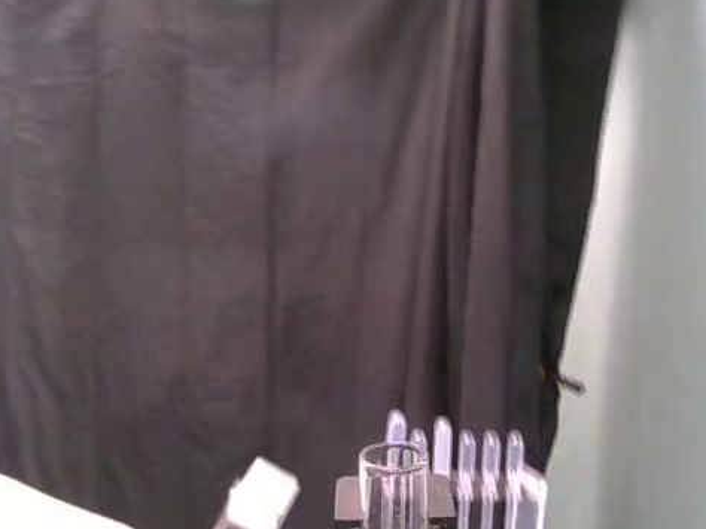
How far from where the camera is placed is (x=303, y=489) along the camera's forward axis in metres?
1.187

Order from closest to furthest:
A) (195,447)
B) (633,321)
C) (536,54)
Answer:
(536,54) < (633,321) < (195,447)

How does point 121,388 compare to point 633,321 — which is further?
point 121,388

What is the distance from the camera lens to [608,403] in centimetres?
116.9

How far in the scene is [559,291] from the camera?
1.127 meters

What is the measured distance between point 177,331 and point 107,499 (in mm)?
389

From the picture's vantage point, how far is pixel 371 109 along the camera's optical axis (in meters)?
1.201

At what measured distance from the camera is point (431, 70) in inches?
45.81

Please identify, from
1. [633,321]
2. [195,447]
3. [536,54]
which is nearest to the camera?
[536,54]

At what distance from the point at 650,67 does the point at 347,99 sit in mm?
583

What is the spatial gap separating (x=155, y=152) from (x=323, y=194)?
360 mm

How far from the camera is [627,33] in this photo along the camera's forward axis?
1.206m

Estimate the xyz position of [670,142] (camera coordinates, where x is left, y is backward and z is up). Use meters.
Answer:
(-0.565, -1.041, 0.217)

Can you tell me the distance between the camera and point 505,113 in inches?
35.05

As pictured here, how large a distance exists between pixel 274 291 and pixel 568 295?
0.581 metres

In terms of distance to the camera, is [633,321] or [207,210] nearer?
[633,321]

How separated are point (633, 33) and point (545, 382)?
0.722 metres

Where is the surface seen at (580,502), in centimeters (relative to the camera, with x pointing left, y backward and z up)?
(-49.3, -124.3, -51.8)

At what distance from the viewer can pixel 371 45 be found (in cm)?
120.0

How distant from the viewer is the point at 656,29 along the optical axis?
1.112 m

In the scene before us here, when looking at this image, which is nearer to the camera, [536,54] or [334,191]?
[536,54]

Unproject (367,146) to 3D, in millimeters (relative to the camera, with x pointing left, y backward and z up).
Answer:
(-29, -1197, 237)

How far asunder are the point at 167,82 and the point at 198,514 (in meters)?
0.898
